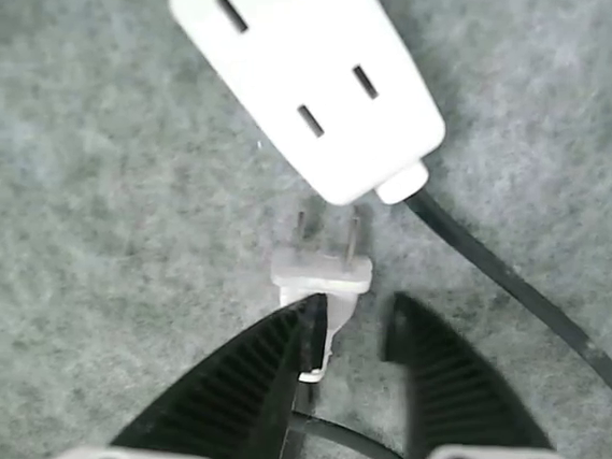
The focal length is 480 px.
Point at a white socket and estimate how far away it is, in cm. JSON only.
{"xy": [311, 79], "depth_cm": 8.3}
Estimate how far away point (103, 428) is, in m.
0.14
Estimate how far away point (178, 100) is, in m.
0.10
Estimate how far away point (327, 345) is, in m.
0.13
